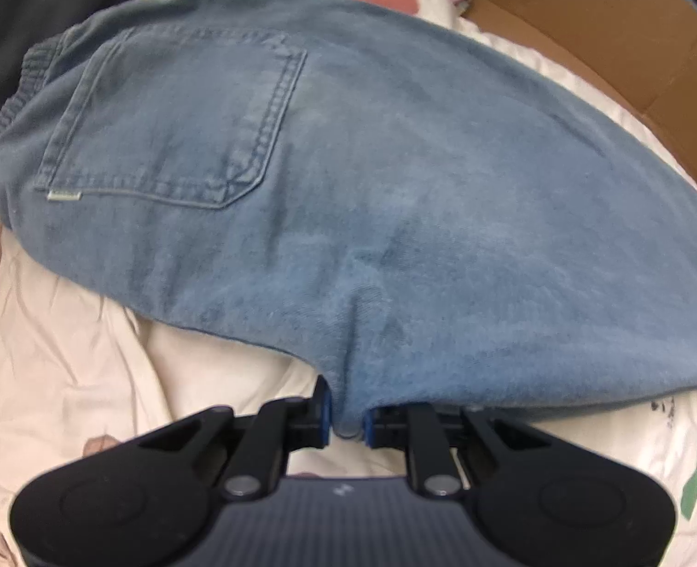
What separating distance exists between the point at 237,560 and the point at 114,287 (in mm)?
142

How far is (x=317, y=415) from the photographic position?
96 millimetres

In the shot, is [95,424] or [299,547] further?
[95,424]

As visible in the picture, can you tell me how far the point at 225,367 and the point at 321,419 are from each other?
70 mm

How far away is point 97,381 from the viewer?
0.131m

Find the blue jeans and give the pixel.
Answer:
(369, 201)

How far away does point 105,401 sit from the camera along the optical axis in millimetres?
130

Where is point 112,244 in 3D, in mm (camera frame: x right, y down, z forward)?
(-114, -21, 135)

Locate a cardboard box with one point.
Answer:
[623, 39]

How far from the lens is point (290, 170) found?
15.2 centimetres

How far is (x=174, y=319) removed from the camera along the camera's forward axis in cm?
13.3

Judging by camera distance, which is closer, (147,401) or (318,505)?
(318,505)

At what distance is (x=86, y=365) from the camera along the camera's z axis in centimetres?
13.2

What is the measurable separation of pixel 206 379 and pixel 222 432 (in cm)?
7.2

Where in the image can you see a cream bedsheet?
[70,357]

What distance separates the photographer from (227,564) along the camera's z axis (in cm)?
3.5

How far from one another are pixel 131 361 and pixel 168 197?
8.0cm

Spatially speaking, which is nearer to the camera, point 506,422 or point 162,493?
point 162,493

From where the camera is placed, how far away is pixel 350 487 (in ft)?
0.188

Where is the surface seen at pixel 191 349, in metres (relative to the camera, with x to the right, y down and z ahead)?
(-0.073, 0.030, 0.144)
